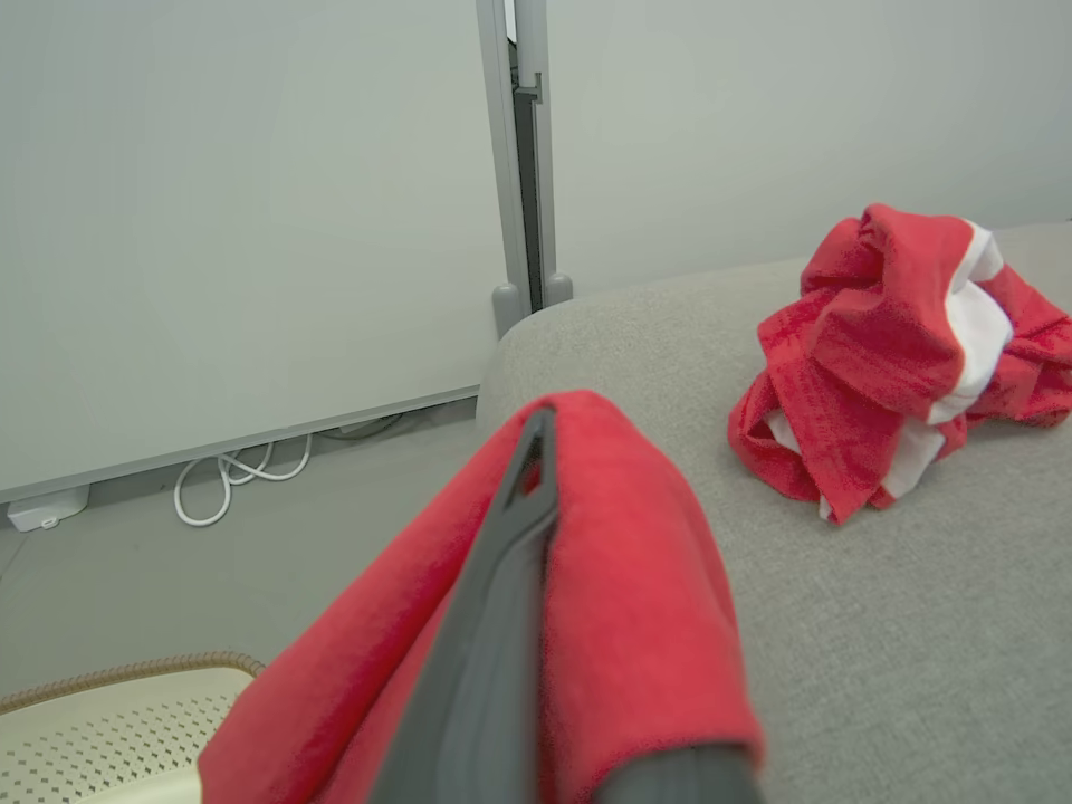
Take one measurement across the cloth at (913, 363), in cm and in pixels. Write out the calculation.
Real span ~ 14.3 cm
Edge pixels: (794, 498), (1004, 261)
Apparent span = sqrt((1004 - 794)**2 + (498 - 261)**2) = 317 px
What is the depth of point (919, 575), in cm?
23.4
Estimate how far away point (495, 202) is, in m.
0.708
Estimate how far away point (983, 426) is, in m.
0.296
